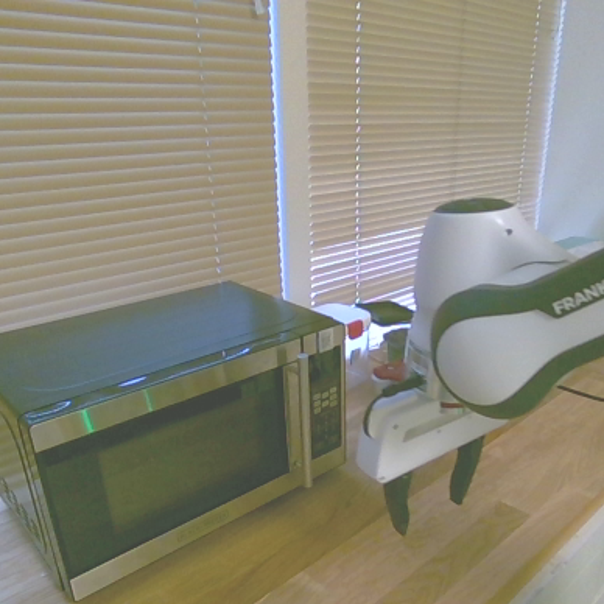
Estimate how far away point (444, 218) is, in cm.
51.3
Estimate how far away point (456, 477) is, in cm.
70.2
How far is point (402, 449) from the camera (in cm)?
58.3
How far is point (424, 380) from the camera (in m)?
0.575
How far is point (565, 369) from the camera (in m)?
0.401
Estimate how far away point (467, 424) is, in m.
0.633
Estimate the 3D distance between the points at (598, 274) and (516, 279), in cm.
9.1
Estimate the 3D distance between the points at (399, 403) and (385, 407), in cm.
1.7
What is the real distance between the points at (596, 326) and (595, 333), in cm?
0.5
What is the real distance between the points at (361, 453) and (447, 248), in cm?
20.5
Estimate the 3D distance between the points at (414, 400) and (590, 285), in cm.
23.5
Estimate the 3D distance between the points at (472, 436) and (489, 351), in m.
0.247
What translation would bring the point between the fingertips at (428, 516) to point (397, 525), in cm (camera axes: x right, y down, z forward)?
-3.8, 0.2, -3.4
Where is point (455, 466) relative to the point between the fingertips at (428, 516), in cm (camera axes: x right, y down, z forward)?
3.0, -5.5, 0.2
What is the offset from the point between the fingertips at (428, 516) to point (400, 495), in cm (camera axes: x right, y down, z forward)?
-3.8, -3.6, -6.9
